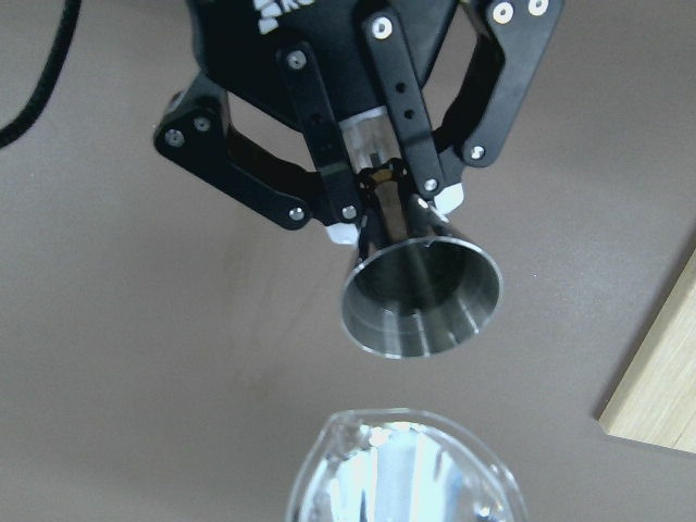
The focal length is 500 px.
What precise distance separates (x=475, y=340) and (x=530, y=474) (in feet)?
0.530

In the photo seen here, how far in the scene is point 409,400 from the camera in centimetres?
43.7

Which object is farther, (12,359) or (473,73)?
(12,359)

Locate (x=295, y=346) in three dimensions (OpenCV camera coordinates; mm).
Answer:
(-44, 72, 414)

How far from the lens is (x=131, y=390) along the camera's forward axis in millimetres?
430

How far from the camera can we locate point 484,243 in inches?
14.93

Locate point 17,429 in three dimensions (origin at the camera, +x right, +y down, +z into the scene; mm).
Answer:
(-294, 151, 445)

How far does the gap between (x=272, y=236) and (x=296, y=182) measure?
19.6 cm

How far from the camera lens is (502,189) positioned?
36.3 cm

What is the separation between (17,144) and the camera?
1.137ft

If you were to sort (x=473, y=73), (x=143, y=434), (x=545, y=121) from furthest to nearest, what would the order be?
(x=143, y=434) > (x=545, y=121) > (x=473, y=73)

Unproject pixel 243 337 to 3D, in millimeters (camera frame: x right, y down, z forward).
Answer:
(-87, 64, 410)

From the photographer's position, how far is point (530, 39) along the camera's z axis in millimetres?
151

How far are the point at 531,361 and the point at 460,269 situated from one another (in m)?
0.299

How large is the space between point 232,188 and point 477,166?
0.280 feet

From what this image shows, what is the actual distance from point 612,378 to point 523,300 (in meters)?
0.115

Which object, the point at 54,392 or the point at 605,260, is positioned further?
the point at 54,392

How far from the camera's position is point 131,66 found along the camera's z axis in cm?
32.8

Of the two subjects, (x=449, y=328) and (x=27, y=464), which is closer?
(x=449, y=328)

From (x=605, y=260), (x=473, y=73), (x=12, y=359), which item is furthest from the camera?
(x=12, y=359)

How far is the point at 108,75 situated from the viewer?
0.330 metres

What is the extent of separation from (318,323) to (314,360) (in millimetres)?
36

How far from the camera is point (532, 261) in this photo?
0.386m
